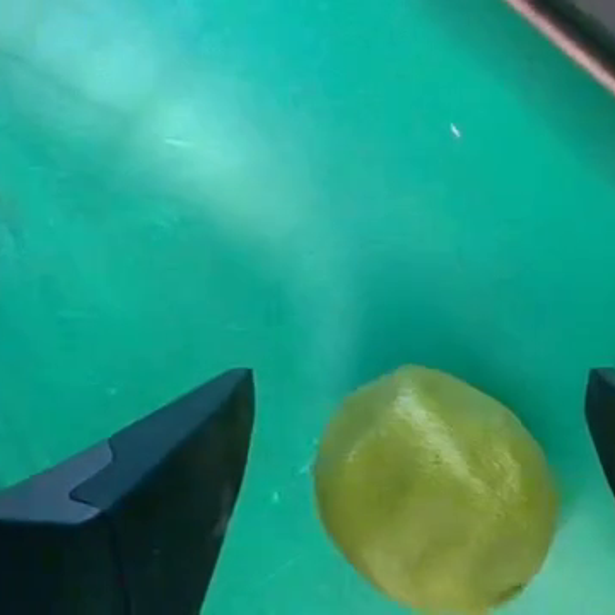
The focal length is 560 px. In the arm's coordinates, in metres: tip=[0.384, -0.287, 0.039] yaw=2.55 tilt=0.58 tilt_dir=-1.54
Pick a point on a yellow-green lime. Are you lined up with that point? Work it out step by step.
Yellow-green lime: at (436, 487)
Spot straight below the gripper: (448, 400)
Gap right in the image ≈ -0.002 m
Gap up in the image ≈ -0.017 m
Image right, in the arm's axes = (cos(yaw), sin(yaw)) = (cos(2.55), sin(2.55)) = (-0.830, 0.558)
Image up, in the arm's axes = (-sin(yaw), cos(yaw)) = (-0.558, -0.830)
Move = gap right × image right + gap up × image up = -0.002 × (-0.830, 0.558) + (-0.017) × (-0.558, -0.830) = (0.011, 0.013) m
New position = tip + move = (0.384, -0.287) + (0.011, 0.013) = (0.395, -0.274) m
Distance to move = √(0.011² + 0.013²) = 0.017 m
Lined up (within 0.02 m)? 0.017 < 0.02, so yes
